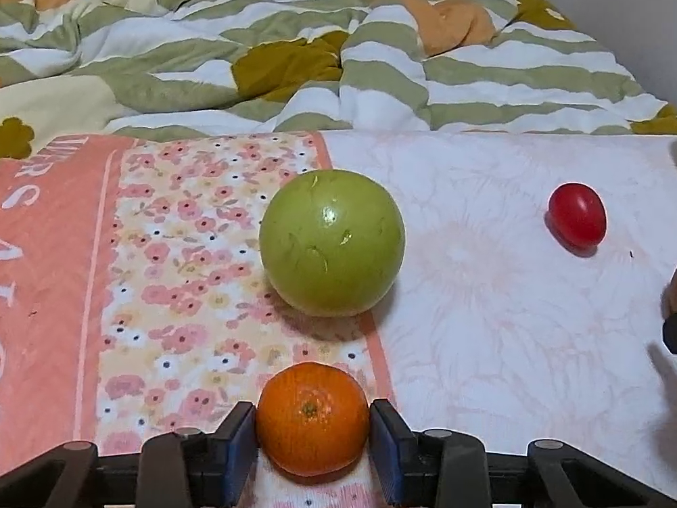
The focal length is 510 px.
spatial distance the small red tomato seen at x=577, y=211 to the green fruit seen at x=333, y=233 = 14 centimeters
the green fruit seen at x=333, y=233 width estimate = 5 centimeters
farther from lens, the green fruit seen at x=333, y=233 or the small red tomato seen at x=577, y=211 = The small red tomato
